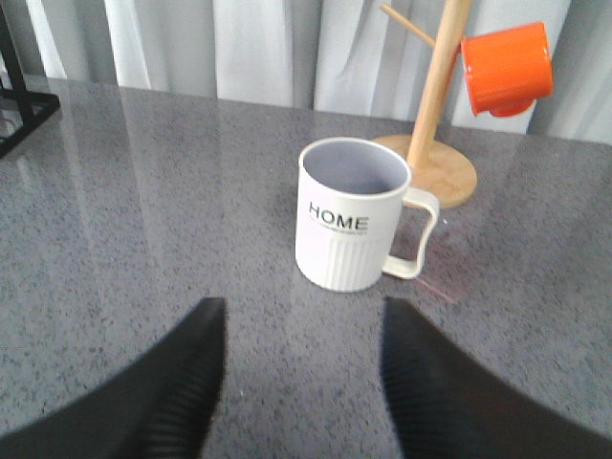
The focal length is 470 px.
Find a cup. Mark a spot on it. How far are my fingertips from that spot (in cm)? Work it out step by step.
Where the fingertips would meet: pixel (314, 347), depth: about 11.7 cm
Cup: pixel (354, 184), depth: about 39.7 cm
Forward = object depth - fingertip depth = 39.7 - 11.7 = 28.0 cm
Right of the fingertips: about 4.1 cm
Down from the fingertips: about -6.1 cm
Total distance = sqrt(forward^2 + right^2 + down^2) = sqrt(28.0^2 + 4.1^2 + (-6.1)^2) = 28.9 cm
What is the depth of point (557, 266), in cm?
42.5
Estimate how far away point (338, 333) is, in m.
0.348
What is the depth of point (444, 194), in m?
0.479
